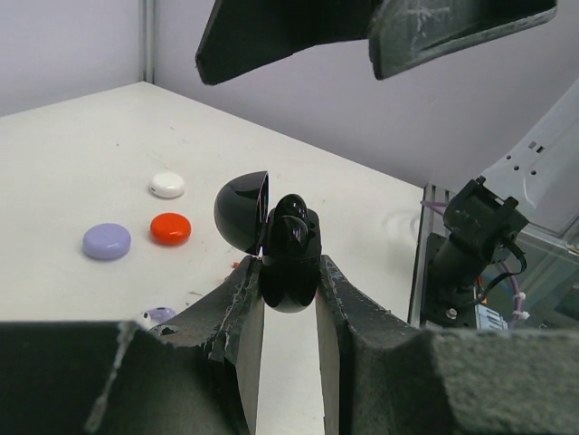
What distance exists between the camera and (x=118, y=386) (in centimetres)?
3.4

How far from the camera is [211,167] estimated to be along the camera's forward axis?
0.608 metres

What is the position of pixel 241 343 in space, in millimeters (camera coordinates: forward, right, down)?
(82, -11, 28)

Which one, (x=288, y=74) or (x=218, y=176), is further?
(x=288, y=74)

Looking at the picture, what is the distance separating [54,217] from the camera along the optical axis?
0.428 m

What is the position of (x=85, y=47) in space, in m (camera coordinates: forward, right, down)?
(0.693, -0.404, -0.342)

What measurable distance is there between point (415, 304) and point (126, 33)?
799 millimetres

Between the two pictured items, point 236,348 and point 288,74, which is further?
point 288,74

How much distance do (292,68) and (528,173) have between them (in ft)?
1.706

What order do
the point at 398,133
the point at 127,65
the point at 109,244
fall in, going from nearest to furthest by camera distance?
the point at 109,244
the point at 398,133
the point at 127,65

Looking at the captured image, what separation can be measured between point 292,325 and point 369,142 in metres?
0.509

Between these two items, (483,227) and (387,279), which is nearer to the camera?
(483,227)

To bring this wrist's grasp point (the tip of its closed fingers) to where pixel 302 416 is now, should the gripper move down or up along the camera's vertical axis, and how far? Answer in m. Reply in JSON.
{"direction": "down", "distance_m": 0.154}

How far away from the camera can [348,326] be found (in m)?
0.076

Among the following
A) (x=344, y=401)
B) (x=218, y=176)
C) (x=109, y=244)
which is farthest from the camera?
(x=218, y=176)

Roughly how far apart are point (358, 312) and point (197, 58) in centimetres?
12.7

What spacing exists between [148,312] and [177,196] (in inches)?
8.40

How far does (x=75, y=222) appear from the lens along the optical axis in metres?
0.430

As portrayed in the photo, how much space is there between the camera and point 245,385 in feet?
0.297

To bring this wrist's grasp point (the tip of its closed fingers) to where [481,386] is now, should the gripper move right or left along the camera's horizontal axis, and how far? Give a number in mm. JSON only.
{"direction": "right", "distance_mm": 16}

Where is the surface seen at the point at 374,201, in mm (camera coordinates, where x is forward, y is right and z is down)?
(648, 155, -35)

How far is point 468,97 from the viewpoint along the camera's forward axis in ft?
2.186

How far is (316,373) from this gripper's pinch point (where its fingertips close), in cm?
23.8

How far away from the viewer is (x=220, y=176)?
59.1cm

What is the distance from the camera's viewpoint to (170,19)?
80.2 centimetres

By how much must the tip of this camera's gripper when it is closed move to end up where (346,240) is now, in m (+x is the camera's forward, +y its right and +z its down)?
(0.383, 0.085, 0.011)

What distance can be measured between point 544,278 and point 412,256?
0.214 meters
